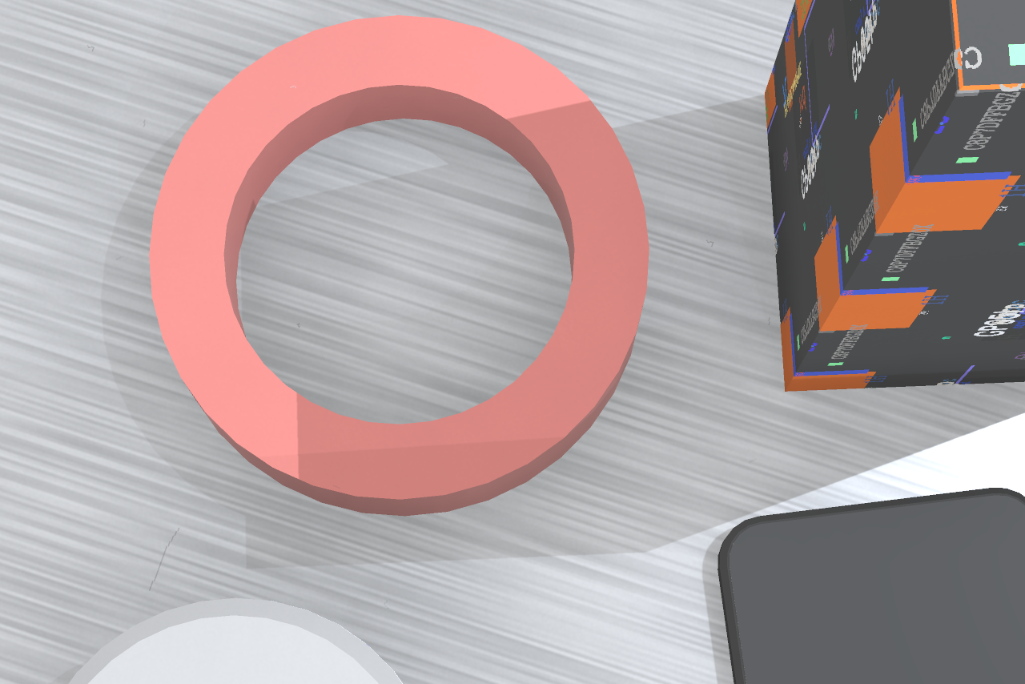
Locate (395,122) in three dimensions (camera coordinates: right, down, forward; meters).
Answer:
(-0.027, -0.050, 0.545)

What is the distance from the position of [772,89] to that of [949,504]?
0.100 m

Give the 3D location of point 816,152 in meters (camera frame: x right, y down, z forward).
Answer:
(0.060, -0.037, 0.466)

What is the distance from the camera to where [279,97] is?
52.1 cm

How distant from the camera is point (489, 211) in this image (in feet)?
1.773

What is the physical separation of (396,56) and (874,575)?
15.4 centimetres

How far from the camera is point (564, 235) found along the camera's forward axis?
539mm

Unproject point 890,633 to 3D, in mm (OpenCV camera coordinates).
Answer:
(81, 63, 511)

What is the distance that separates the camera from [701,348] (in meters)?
0.533

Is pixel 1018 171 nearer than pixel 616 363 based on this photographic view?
Yes

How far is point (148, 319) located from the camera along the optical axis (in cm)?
53.5

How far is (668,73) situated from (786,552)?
115 mm

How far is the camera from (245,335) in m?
0.533

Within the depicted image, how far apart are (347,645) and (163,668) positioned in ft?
0.124

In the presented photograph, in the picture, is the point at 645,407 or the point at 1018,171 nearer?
the point at 1018,171

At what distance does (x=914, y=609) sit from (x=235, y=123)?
18.2 cm

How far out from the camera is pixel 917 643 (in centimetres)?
51.1

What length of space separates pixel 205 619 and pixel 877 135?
0.178 metres

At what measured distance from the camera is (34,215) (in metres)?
0.540

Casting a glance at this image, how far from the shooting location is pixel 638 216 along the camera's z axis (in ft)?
1.690
